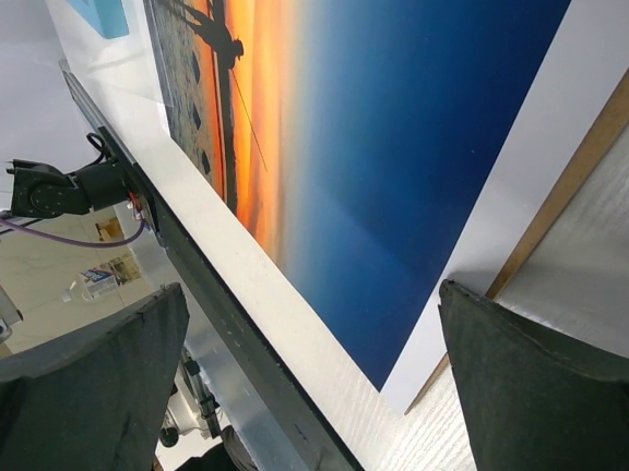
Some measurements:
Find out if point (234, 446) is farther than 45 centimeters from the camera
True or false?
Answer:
true
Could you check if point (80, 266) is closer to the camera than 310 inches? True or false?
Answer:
true
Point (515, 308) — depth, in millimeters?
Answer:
Depth: 132 millimeters.
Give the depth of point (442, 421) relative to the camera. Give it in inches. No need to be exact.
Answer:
It's roughly 8 inches from the lens.
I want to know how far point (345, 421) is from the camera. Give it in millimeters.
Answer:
The depth is 302 millimeters.
